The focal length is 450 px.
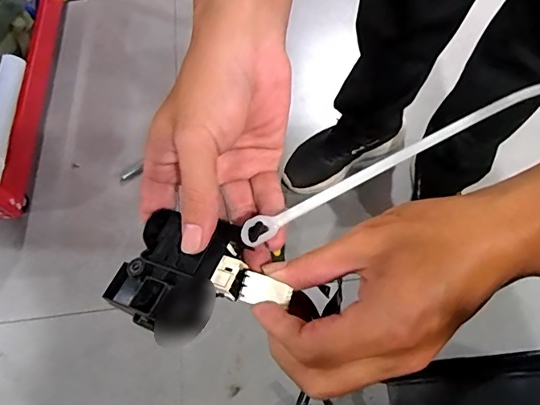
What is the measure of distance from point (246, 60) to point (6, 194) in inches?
25.46

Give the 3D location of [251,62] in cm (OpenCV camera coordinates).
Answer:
(-0.9, -7.1, 22.9)

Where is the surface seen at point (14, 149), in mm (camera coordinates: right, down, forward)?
(-429, -90, 766)

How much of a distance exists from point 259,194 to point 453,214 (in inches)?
4.15

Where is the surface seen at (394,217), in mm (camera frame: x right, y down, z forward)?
(58, 7, 207)

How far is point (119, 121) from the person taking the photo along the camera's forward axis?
2.978 ft

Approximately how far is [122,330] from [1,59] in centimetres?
52.2

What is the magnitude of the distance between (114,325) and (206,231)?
570 millimetres

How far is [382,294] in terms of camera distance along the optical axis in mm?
182

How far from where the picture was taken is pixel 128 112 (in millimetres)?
923

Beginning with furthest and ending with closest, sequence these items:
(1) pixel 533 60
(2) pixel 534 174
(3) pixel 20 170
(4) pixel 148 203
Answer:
(3) pixel 20 170 > (1) pixel 533 60 > (4) pixel 148 203 > (2) pixel 534 174

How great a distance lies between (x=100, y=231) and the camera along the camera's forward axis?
0.80m

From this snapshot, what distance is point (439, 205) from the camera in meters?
0.20

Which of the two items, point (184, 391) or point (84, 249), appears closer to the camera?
point (184, 391)

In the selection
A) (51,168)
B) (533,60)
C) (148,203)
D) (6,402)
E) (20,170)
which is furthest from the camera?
(51,168)

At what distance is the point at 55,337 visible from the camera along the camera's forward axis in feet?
2.35

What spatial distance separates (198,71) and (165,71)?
2.614 ft

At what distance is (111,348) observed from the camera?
27.85 inches

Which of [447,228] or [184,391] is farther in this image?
[184,391]

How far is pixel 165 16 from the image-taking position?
1014mm

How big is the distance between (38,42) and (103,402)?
658 mm

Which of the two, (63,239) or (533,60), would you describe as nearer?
(533,60)

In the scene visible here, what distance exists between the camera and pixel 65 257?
2.541ft
